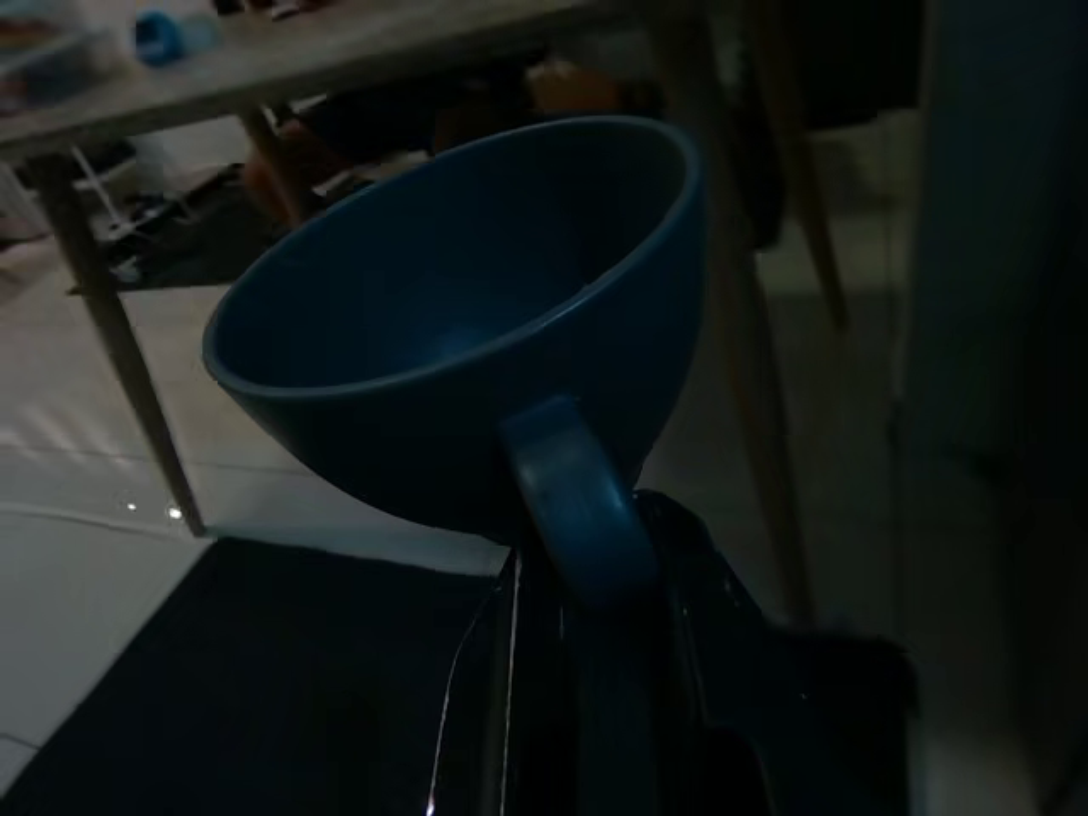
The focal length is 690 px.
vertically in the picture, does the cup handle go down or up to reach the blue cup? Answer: Up
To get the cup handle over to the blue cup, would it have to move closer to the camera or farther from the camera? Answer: Farther
